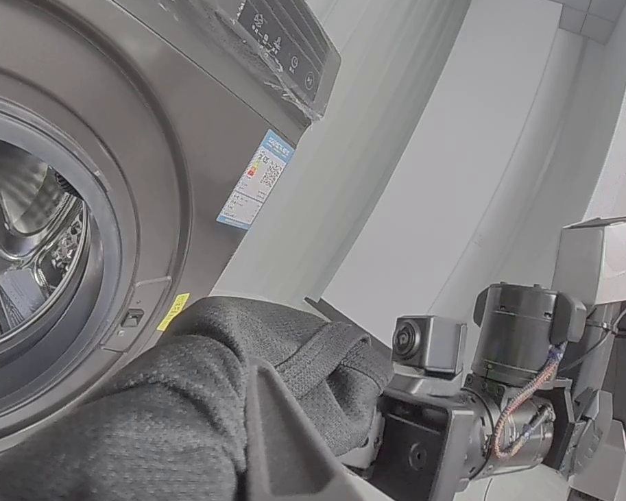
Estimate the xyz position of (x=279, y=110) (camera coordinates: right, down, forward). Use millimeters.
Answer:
(-31, -141, 340)

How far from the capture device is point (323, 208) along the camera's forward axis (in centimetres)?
184.7

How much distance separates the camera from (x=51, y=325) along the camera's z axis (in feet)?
1.043

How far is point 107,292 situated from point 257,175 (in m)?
0.194

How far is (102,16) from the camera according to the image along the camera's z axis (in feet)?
0.510

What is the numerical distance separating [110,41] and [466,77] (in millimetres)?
2758

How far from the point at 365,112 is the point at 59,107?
64.96 inches

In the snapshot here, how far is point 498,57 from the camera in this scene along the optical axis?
7.589ft

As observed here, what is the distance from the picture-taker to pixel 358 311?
2526 mm

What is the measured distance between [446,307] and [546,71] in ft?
6.020

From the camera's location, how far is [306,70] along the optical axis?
33.2cm

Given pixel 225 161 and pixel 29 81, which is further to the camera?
pixel 225 161

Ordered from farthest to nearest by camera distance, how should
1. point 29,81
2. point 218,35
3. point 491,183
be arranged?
point 491,183 > point 218,35 > point 29,81

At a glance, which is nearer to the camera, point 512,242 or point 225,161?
point 225,161

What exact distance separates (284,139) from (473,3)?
2.976 meters

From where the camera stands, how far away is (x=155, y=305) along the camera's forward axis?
0.362 metres

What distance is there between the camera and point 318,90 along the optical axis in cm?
36.5

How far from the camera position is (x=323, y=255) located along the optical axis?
221.6 centimetres

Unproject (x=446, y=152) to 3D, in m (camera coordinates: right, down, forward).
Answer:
(0.938, -0.639, 2.401)

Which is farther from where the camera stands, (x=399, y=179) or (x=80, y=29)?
(x=399, y=179)

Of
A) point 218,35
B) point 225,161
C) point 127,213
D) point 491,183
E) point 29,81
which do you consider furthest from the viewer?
point 491,183

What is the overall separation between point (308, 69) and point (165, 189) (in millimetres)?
191

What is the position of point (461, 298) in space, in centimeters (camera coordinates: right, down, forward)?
(101.2, 34.6, 246.7)
